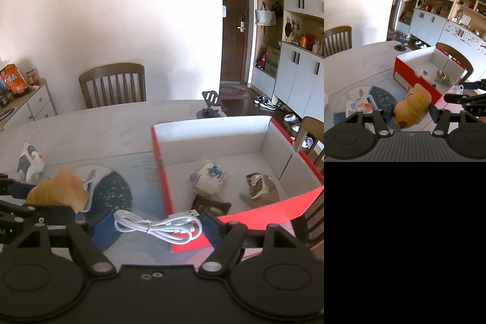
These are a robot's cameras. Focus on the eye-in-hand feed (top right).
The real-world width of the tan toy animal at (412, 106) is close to 3.9 centimetres.
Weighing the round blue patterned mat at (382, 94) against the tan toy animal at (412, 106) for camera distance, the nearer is the tan toy animal.
